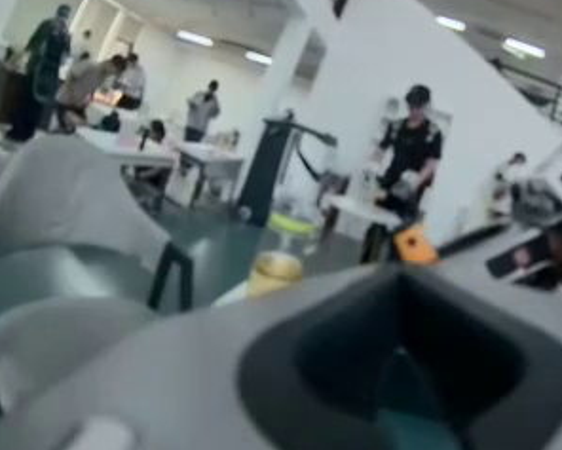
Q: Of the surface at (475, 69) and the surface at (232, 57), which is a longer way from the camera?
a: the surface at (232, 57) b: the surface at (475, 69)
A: a
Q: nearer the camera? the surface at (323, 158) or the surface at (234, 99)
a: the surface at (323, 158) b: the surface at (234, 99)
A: a
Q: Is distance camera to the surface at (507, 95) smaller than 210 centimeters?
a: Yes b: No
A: b
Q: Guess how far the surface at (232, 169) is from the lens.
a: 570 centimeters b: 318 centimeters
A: b
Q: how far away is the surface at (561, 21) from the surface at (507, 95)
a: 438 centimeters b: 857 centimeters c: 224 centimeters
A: a
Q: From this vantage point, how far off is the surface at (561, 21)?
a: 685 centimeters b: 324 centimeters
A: b
